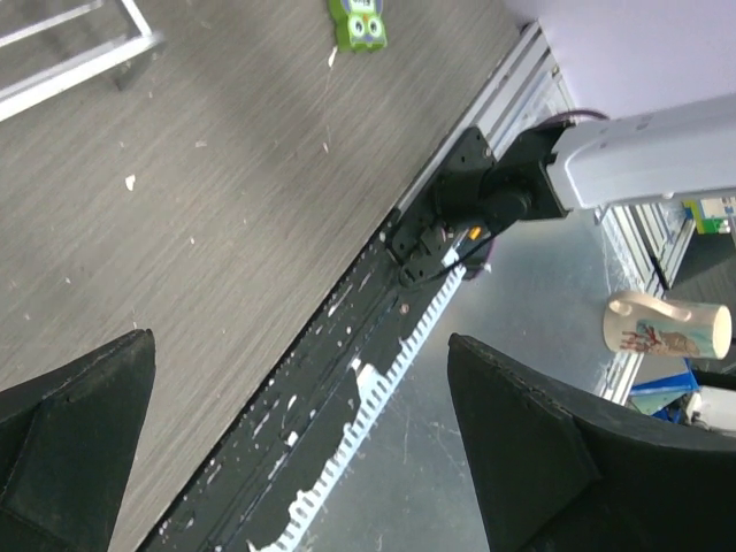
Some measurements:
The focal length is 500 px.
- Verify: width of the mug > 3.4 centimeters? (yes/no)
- Yes
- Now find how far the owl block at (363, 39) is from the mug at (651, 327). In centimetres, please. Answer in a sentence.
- In the real scene, the mug at (651, 327) and the owl block at (363, 39) are separated by 59.2 centimeters, point to point.
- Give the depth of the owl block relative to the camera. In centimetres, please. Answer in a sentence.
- From the viewpoint of this photo, the owl block is 46.5 centimeters away.
